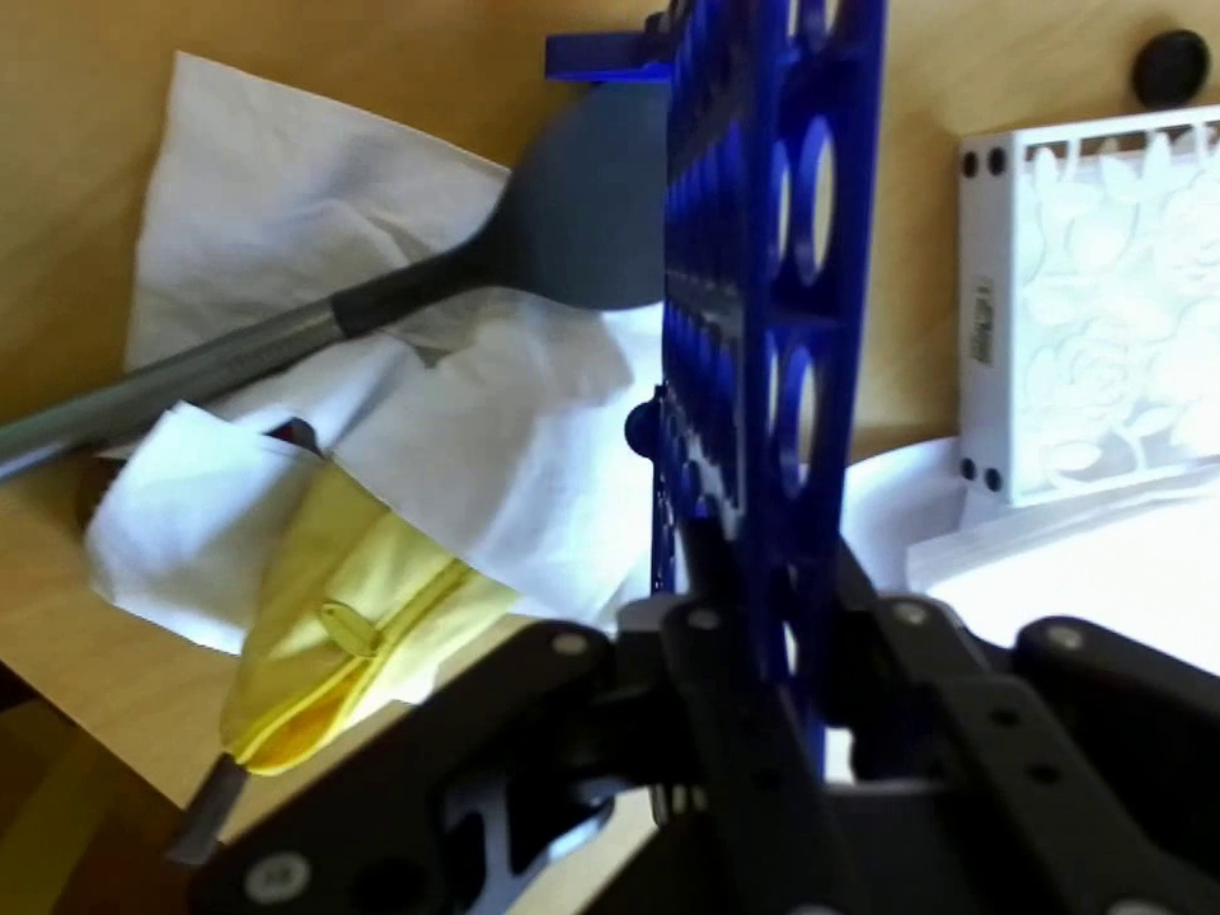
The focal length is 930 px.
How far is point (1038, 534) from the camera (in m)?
0.406
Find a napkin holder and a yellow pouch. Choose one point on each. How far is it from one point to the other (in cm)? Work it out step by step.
Napkin holder: pixel (1122, 306), depth ≈ 40.1 cm
Yellow pouch: pixel (306, 637), depth ≈ 34.7 cm
Gap across the image ≈ 35.9 cm
Depth gap = 40.1 - 34.7 = 5.4 cm
Total distance = √(gap across the image² + depth gap²) = √(35.9² + 5.4²) = 36.3 cm
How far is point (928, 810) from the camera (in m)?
0.093
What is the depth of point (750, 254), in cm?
12.4
